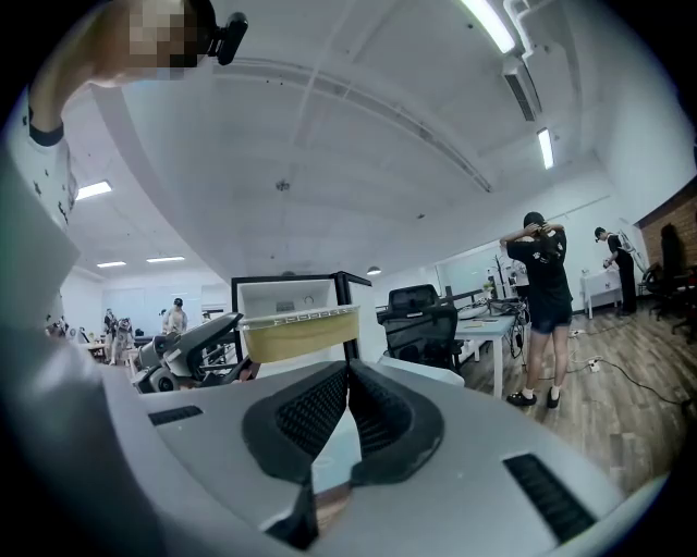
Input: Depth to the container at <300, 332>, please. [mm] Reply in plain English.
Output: In camera coordinates, the container at <300, 332> has a depth of 165 mm.
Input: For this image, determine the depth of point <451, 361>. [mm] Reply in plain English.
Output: Point <451, 361> is at a depth of 932 mm.
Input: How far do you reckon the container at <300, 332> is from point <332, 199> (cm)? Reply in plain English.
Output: Taking depth into account, the container at <300, 332> and point <332, 199> are 349.4 cm apart.
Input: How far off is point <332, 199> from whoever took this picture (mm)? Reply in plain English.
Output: The camera is separated from point <332, 199> by 3195 mm.
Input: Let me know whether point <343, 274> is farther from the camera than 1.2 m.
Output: Nope.
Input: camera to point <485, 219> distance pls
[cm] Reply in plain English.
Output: From the lens, point <485, 219> is about 352.6 cm away.
